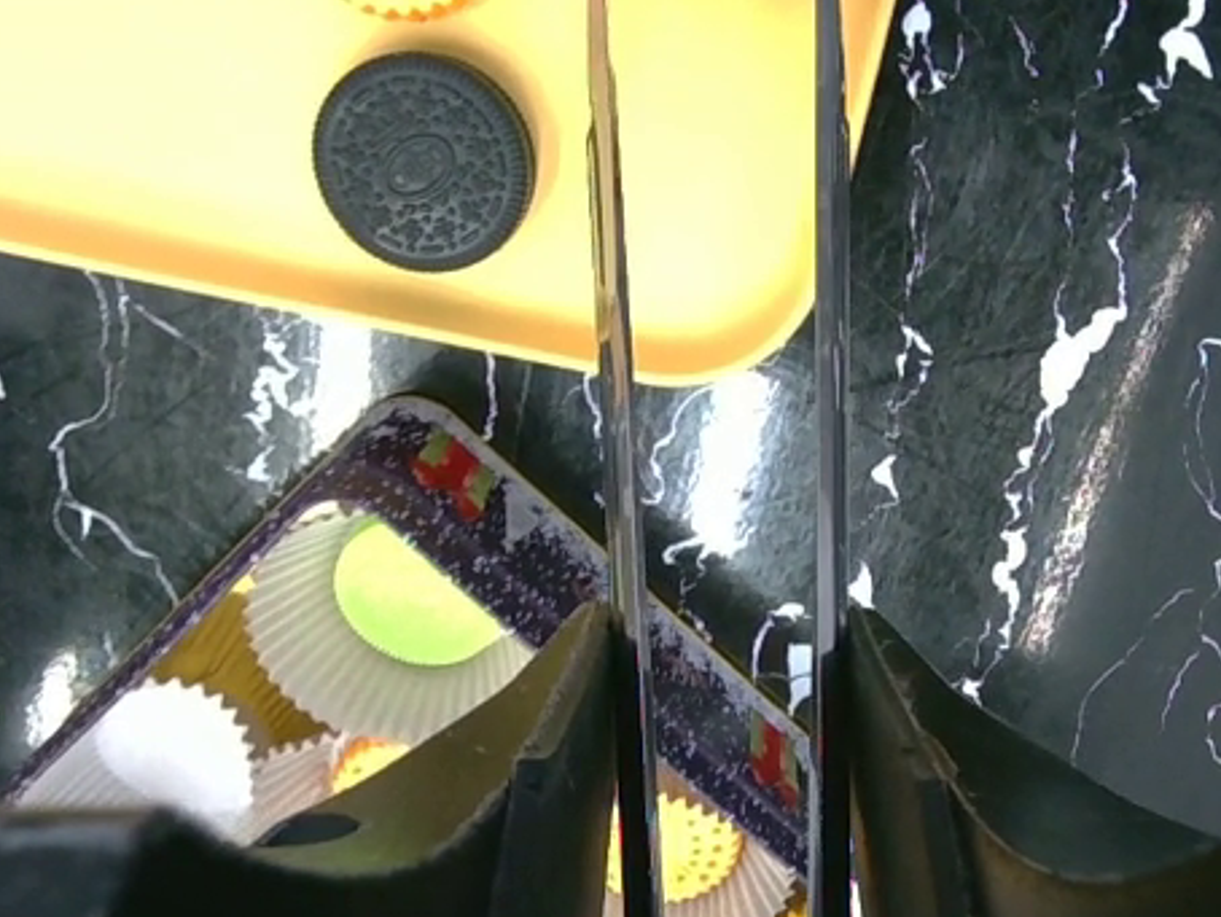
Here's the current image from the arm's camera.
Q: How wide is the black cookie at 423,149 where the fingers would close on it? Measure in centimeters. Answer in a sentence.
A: Edge to edge, the black cookie at 423,149 spans 4.6 centimeters.
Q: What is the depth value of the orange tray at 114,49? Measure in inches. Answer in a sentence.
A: The orange tray at 114,49 sits 8.7 inches from the camera.
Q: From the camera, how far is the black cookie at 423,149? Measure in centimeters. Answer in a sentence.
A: The estimated depth of the black cookie at 423,149 from the camera is 21.9 centimeters.
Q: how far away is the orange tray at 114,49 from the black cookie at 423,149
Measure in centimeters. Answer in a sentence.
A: The orange tray at 114,49 lies at a distance from the black cookie at 423,149 of about 7.1 centimeters.
